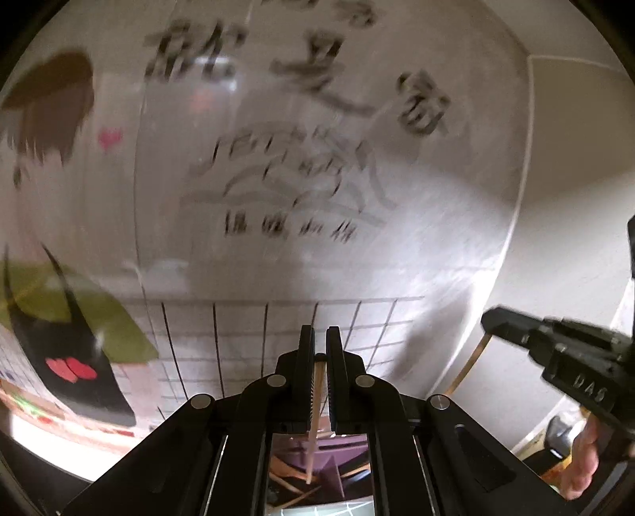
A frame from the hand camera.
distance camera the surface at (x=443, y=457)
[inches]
1.8 in
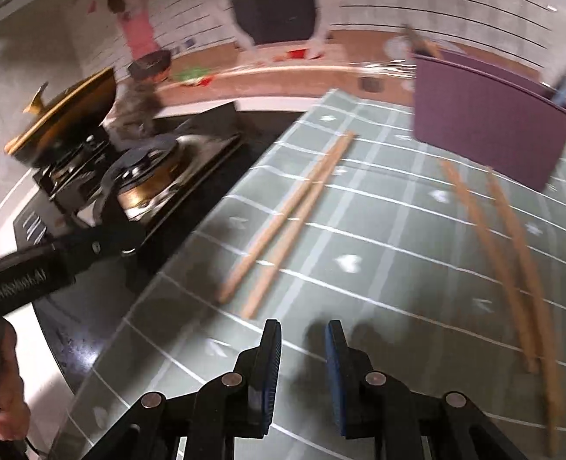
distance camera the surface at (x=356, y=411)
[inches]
2.4 in
